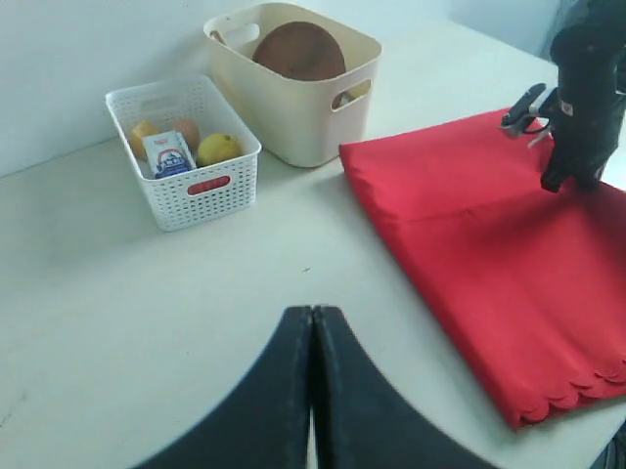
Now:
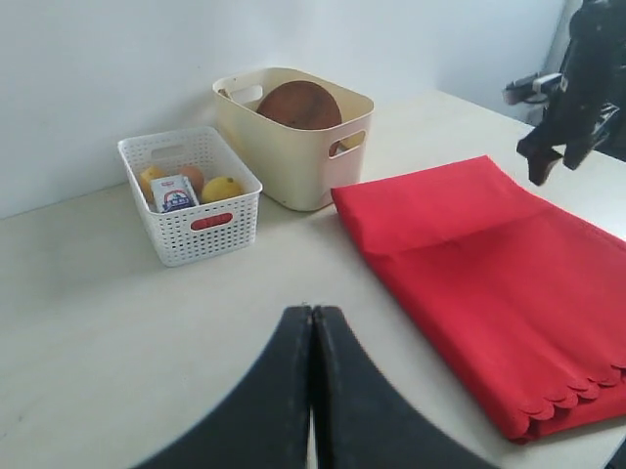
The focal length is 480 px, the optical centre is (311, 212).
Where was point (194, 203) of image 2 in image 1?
[189, 163]
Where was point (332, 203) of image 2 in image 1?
[336, 160]
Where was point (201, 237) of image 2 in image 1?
[199, 201]
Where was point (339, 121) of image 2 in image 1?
[343, 70]
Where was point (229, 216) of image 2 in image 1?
[227, 179]
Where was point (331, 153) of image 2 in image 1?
[334, 106]
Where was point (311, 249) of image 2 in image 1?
[314, 212]
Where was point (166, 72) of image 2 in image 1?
[153, 14]
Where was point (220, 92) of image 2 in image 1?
[212, 35]
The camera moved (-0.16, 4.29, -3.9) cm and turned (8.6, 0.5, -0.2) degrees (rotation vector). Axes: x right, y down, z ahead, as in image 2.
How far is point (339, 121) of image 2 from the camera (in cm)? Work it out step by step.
In image 1: (343, 70)
Lens distortion: small
Corrected for the turn = (343, 70) rotated by (-8.6, -0.5, 0.2) degrees = (338, 146)
Parallax in y = 146 - 121 = 25 px
Pixels from centre = 146 - 212 = -66 px
Depth = (focal length * move down - pixels from centre * move ahead) / parallax = (480 * 4.29 - (-66) * (-3.9)) / 25 = (2059.2 - 257.4) / 25 = 1801.8 / 25 = 72.1 cm
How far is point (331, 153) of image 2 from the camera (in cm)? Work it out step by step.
In image 1: (334, 106)
Lens distortion: small
Corrected for the turn = (334, 106) rotated by (-8.6, -0.5, 0.2) degrees = (330, 180)
Parallax in y = 180 - 153 = 27 px
Pixels from centre = 180 - 212 = -32 px
Depth = (focal length * move down - pixels from centre * move ahead) / parallax = (480 * 4.29 - (-32) * (-3.9)) / 27 = (2059.2 - 124.8) / 27 = 1934.4 / 27 = 71.6 cm
